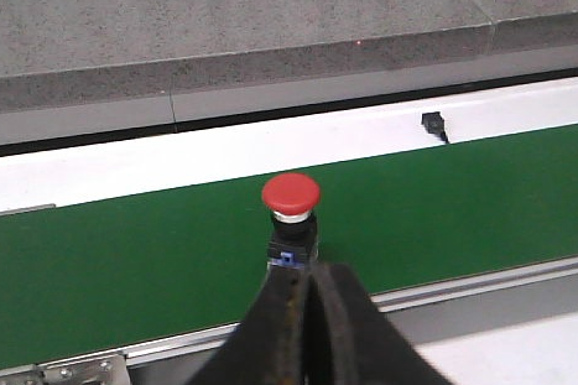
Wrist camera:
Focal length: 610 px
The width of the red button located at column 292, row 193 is 39 mm.
